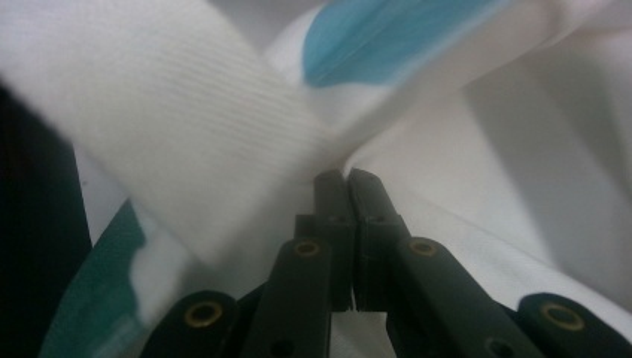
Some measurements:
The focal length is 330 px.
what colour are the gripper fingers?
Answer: They're black or very dark grey.
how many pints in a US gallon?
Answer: There are 8 US pints in a US gallon.
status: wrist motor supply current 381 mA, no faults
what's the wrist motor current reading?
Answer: 381 mA
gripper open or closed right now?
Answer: It's closed, with the fingertips together.
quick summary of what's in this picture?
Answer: A dark two-finger gripper is right up against whitish fabric that has blue and green patches and a ribbed band across it.
For this image, determine the depth of the wide strap at (172, 127). Give it in meters.
Answer: 0.121 m.
